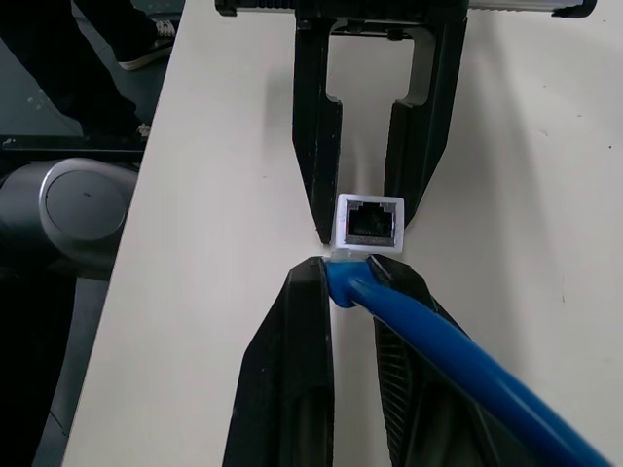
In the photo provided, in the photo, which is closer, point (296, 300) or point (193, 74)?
point (296, 300)

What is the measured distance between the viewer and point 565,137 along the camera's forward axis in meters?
0.156

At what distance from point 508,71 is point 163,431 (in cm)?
20.3

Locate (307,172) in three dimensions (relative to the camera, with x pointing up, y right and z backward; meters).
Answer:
(0.022, 0.000, -0.124)

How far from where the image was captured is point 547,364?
132 mm

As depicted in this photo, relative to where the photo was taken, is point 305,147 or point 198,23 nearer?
point 305,147

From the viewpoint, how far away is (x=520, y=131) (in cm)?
15.9

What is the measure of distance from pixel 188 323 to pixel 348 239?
6.9cm

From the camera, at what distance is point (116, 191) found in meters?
0.315

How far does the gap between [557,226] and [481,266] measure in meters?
0.034

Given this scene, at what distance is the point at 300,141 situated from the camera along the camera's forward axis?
0.120m

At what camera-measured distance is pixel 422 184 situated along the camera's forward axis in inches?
5.06

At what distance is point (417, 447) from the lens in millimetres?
63

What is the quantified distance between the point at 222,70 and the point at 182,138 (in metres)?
0.041

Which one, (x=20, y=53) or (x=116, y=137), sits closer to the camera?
(x=20, y=53)

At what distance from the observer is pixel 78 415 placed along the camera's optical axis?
0.141 meters

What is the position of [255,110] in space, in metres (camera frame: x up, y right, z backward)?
(0.059, -0.024, -0.176)
